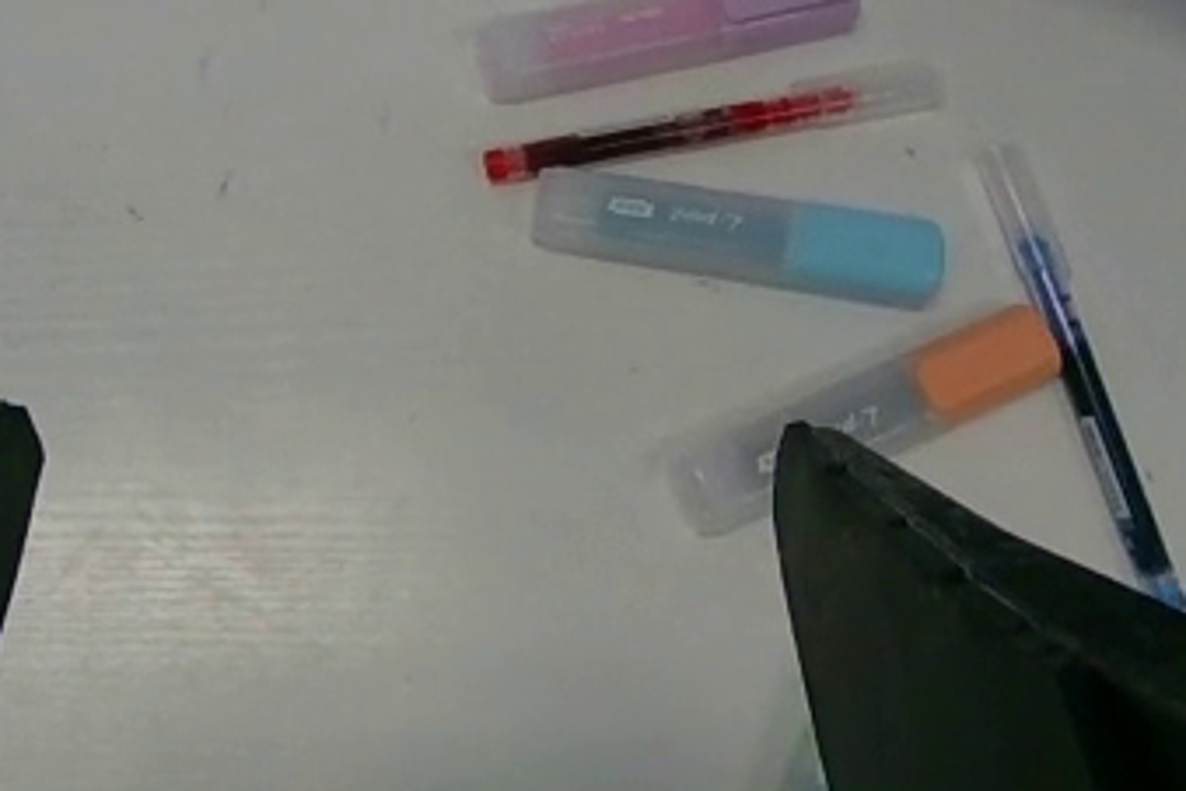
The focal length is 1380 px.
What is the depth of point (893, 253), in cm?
38.8
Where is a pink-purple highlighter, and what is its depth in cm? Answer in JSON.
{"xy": [596, 43], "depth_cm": 40.6}
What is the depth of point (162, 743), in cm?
35.6
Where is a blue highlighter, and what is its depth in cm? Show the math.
Location: (617, 218)
Edges: (535, 209), (944, 267)
Apparent size = √((944 − 535)² + (267 − 209)²) = 413 px
Real size ≈ 11.7 cm
Distance from the camera = focal length × real size ÷ apparent size = 1380 × 11.7 ÷ 413 = 39.1 cm
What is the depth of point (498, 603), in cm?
37.1
